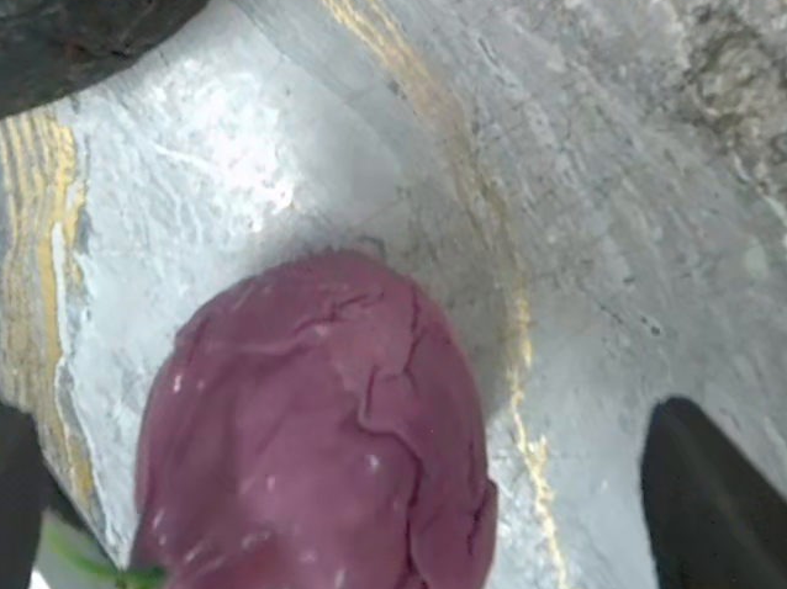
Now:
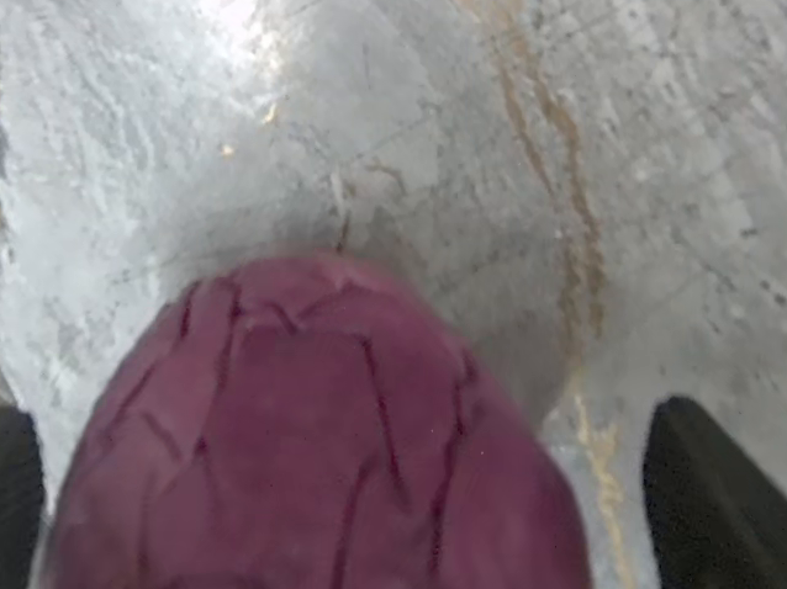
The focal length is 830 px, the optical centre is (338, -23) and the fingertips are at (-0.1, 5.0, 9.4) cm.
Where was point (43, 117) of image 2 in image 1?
[120, 205]
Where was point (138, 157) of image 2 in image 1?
[190, 234]
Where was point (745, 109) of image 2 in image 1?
[619, 188]
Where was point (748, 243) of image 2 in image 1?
[629, 288]
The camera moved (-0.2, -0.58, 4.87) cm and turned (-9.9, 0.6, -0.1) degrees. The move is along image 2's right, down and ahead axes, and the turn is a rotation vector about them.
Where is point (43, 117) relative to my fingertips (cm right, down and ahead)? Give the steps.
Same point in image 1: (120, 205)
Lens distortion: small
With the camera's turn undone = (120, 205) rotated by (9.9, -0.6, 0.1) degrees = (117, 56)
Disparity in x = 117 − 43 = 74 px
Pixels from centre = 117 − 338 = -221 px
Depth = (focal length × move right − pixels from centre × move ahead) ÷ disparity = (830 × (-0.2) − (-221) × 4.87) ÷ 74 = (-166 − (-1076.27)) ÷ 74 = 910.27 ÷ 74 = 12.3 cm
Right of the camera = (x − centre x) × depth ÷ focal length = (43 − 338) × 12.3 ÷ 830 = -4.4 cm
Down from the camera = (y − centre y) × depth ÷ focal length = (117 − (-23)) × 12.3 ÷ 830 = 2.1 cm
From the fingertips = (right, down, depth) − fingertips = (-4.4, 2.1, 12.3) − (-0.1, 5.0, 9.4) = (-4.3, -2.9, 2.9) cm
Between the fingers? no
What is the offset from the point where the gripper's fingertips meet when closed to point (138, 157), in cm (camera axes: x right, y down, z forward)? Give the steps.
Same point in image 1: (190, 234)
Lens distortion: small, but non-square pixels can throw off triangulation
Depth ≈ 12.2 cm
Right of the camera ≈ -2.9 cm
Down from the camera ≈ 2.5 cm
From the fingertips = (right, down, depth) − fingertips = (-2.9, 2.5, 12.2) − (-0.1, 5.0, 9.4) = (-2.8, -2.5, 2.8) cm
Between the fingers? no
